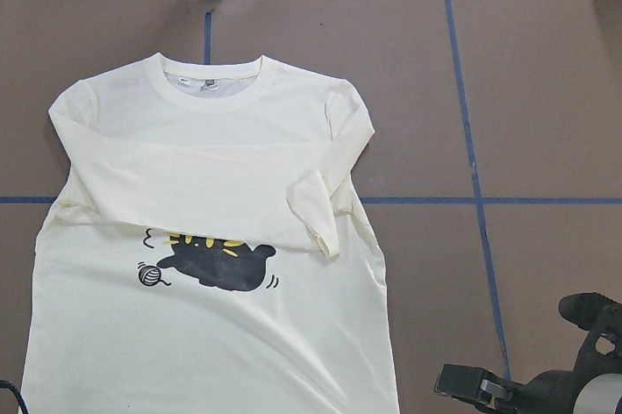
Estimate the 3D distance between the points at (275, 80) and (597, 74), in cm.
51.8
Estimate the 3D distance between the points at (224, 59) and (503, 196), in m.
0.478
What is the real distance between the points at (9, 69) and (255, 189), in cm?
44.4
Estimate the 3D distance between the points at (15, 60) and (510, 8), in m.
0.822
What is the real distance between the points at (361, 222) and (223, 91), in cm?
30.3
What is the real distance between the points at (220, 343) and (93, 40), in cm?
54.4
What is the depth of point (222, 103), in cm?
95.3
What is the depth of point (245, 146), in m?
0.931
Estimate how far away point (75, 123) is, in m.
0.917
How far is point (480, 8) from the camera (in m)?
1.028
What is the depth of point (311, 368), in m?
0.803
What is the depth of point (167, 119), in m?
0.940
